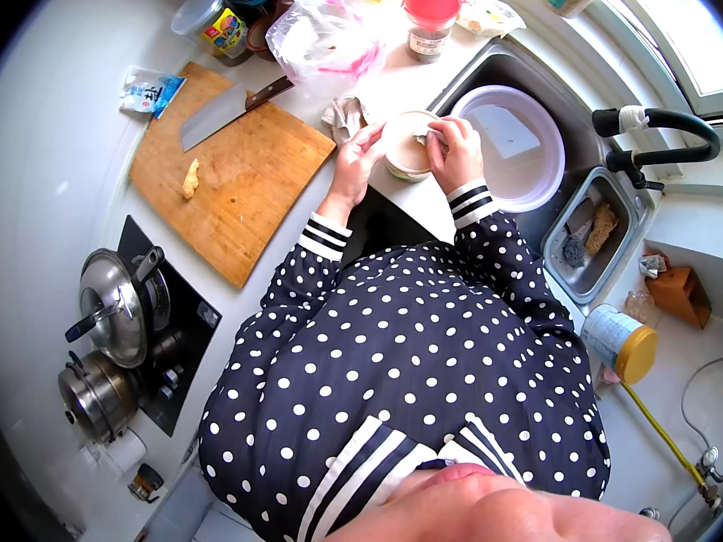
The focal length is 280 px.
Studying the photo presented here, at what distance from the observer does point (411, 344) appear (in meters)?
0.223

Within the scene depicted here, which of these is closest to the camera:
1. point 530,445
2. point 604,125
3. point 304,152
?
point 530,445

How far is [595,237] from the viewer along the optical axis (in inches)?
21.19

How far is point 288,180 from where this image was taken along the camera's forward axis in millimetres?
482

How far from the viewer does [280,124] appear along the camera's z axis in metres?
0.462

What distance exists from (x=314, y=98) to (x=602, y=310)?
0.793m

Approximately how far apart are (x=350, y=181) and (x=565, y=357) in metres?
0.344

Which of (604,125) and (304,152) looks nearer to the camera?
(604,125)

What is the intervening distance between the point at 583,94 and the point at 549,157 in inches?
8.59

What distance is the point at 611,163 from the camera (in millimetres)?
428

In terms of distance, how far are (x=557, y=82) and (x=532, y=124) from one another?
0.531ft

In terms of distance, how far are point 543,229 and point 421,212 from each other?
1.619 feet

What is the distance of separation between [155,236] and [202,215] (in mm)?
224

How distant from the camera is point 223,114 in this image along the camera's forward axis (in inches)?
18.12

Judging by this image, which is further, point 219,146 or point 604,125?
point 219,146

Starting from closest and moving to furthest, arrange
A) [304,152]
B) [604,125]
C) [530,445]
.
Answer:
[530,445] < [604,125] < [304,152]

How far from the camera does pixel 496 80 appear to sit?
2.100ft

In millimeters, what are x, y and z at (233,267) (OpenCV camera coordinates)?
(-264, -8, 529)

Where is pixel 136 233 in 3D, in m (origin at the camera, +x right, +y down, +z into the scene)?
(-0.655, -0.111, 0.604)

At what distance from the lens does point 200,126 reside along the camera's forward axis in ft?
1.547

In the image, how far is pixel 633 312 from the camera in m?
0.437

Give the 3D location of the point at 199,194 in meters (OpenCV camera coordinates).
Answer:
(-0.351, -0.166, 0.508)

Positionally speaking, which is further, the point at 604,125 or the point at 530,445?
the point at 604,125
